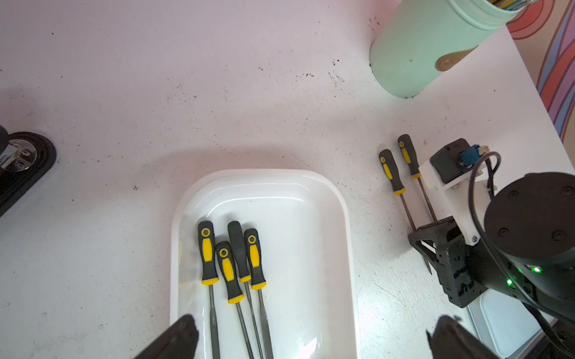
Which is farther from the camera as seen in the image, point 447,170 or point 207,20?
point 207,20

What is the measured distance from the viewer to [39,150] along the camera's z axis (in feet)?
0.86

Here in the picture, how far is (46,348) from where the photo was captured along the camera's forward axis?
23.8 centimetres

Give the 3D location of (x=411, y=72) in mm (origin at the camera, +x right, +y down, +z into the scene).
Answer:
(171, -137, 325)

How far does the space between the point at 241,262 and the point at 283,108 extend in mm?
189

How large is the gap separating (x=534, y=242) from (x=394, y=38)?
282 mm

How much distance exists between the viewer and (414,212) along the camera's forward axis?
33.6 cm

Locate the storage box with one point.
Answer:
[337, 248]

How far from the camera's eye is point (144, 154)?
0.29 metres

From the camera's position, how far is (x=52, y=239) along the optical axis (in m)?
0.26

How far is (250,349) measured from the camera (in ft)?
0.85

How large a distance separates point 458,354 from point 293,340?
240 millimetres

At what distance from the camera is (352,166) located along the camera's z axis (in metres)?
0.33

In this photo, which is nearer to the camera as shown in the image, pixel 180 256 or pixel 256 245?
pixel 180 256

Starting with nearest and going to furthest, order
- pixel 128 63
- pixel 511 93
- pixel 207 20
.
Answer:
pixel 128 63
pixel 207 20
pixel 511 93

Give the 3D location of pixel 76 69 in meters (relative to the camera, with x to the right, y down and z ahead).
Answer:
(-0.224, -0.109, 0.295)

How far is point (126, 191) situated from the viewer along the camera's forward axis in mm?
277

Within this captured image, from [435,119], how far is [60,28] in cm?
49.4
